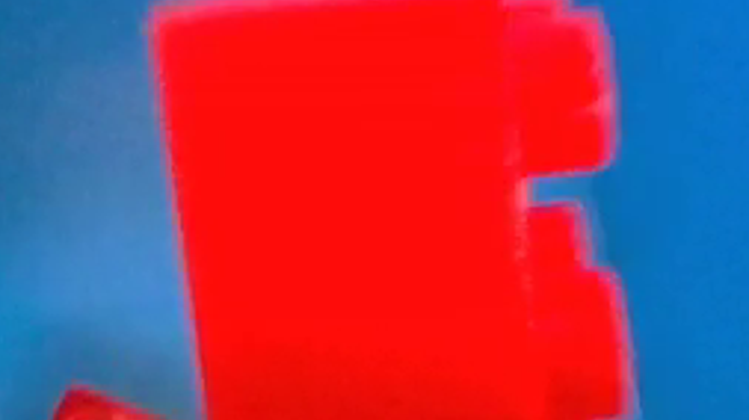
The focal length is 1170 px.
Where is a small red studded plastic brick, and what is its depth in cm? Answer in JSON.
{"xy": [412, 350], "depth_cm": 6.5}
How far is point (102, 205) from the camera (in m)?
0.24
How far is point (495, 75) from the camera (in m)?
0.06
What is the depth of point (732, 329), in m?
0.19
